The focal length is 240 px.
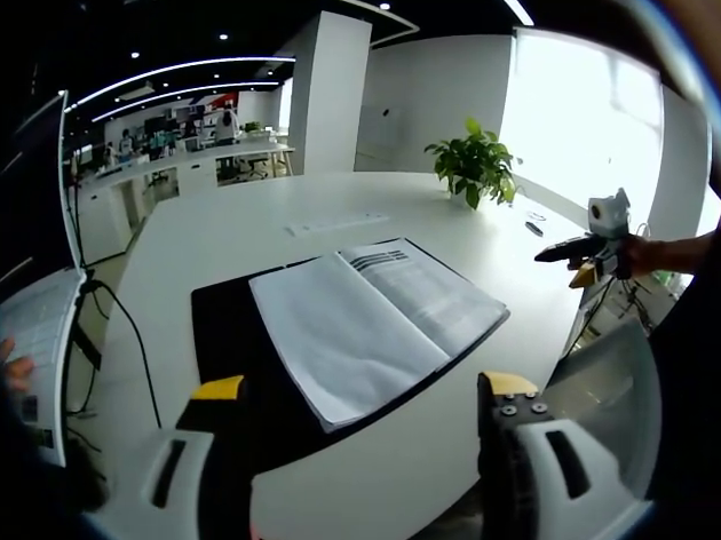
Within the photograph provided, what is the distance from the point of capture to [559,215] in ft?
4.309

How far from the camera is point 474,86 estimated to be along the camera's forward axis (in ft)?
6.224

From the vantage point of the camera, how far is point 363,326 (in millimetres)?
332

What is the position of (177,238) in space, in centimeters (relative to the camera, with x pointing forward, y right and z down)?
(49.5, -47.6, -8.1)

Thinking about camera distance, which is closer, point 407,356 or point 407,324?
point 407,356

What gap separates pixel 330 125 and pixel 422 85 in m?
1.346

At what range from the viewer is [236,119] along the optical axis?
11.119ft

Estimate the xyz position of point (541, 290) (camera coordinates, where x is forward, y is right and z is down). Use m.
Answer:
(0.464, 0.440, 0.049)

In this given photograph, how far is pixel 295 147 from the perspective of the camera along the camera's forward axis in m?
2.692

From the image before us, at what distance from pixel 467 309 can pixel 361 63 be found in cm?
317.0

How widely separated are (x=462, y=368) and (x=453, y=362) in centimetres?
1.7

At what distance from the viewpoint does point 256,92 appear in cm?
508.3

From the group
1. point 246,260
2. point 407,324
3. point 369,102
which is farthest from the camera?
point 369,102

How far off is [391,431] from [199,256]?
0.489 metres

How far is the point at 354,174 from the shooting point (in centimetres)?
118.5

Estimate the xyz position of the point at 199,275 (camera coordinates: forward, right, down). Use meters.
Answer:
(0.390, -0.309, 0.010)

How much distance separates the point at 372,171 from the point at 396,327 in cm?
359.4

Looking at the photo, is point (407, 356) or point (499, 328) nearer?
point (407, 356)

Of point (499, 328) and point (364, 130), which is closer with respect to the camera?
point (499, 328)

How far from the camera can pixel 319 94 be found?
221.5cm

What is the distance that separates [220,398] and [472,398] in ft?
0.923

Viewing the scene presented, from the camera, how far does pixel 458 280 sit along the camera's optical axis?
446mm

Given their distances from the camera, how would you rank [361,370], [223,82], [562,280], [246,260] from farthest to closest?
[223,82]
[562,280]
[246,260]
[361,370]
